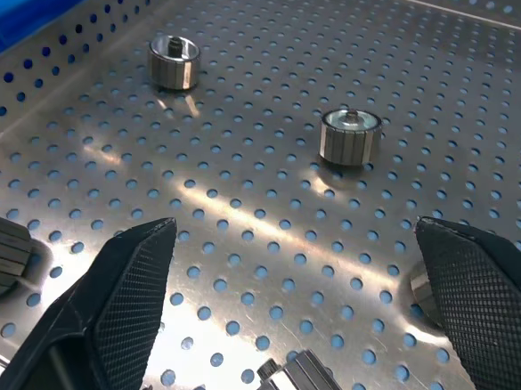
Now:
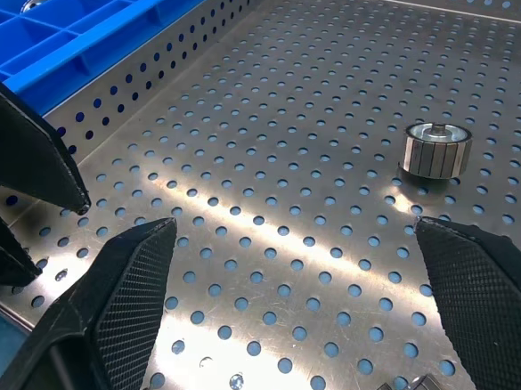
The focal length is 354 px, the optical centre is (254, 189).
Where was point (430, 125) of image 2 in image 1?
[345, 112]
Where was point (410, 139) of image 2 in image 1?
[324, 126]
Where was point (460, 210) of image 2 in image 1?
[370, 195]
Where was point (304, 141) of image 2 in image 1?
[229, 124]
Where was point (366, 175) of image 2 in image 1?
[286, 159]
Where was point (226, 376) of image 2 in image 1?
hidden
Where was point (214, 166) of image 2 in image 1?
[136, 148]
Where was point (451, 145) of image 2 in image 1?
[360, 134]
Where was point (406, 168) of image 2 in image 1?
[322, 154]
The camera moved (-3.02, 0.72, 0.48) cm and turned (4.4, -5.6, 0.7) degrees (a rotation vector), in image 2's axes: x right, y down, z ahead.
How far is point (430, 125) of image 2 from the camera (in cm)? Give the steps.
In image 1: (345, 112)
Lens distortion: small
Corrected for the turn = (345, 112) rotated by (-4.4, 5.6, -0.7) degrees = (381, 137)
Shift in x = 381 - 430 = -49 px
Pixels from centre = 381 - 254 = 127 px
Depth = (focal length * move right - pixels from centre * move ahead) / shift = (354 * (-3.02) - 127 * 0.48) / (-49) = (-1069.08 - 60.96) / (-49) = -1130.04 / (-49) = 23.1 cm
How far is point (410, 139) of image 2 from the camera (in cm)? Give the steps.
In image 1: (324, 126)
Lens distortion: small
Corrected for the turn = (324, 126) rotated by (-4.4, 5.6, -0.7) degrees = (359, 151)
Shift in x = 359 - 410 = -51 px
Pixels from centre = 359 - 254 = 105 px
Depth = (focal length * move right - pixels from centre * move ahead) / shift = (354 * (-3.02) - 105 * 0.48) / (-51) = (-1069.08 - 50.4) / (-51) = -1119.48 / (-51) = 22.0 cm
